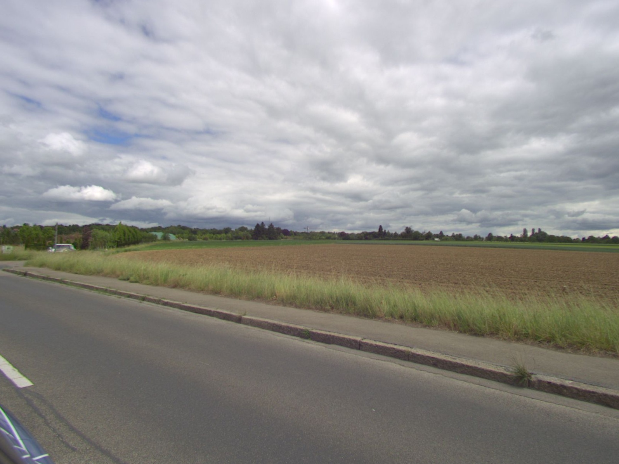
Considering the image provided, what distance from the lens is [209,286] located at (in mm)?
11560

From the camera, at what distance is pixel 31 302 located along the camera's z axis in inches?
397

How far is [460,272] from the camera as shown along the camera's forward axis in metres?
32.9

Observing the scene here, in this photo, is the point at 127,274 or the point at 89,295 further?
the point at 127,274

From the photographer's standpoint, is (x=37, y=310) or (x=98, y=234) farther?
(x=98, y=234)

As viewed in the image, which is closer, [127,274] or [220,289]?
[220,289]

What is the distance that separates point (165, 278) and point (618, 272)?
41.0m

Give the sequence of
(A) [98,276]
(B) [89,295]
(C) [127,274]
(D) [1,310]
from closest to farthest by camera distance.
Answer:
(D) [1,310] → (B) [89,295] → (C) [127,274] → (A) [98,276]

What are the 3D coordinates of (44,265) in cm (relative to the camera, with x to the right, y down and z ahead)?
(-1582, 198, 2343)

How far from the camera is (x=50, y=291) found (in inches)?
496

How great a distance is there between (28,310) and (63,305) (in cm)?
103

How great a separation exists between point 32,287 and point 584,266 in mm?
50327

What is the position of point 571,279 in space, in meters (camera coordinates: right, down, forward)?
(19.21, 3.37, 28.08)

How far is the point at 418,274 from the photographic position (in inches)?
1213

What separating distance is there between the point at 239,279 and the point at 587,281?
26562mm

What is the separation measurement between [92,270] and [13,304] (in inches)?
347

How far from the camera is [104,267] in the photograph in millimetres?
17712

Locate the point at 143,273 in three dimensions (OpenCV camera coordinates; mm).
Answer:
(-6267, 1535, 14794)

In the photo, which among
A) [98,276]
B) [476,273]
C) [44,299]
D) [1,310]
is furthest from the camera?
[476,273]

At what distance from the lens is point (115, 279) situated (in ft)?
51.9

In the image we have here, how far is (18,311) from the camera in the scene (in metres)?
8.57

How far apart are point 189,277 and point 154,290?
115 centimetres

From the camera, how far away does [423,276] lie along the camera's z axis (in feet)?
98.1
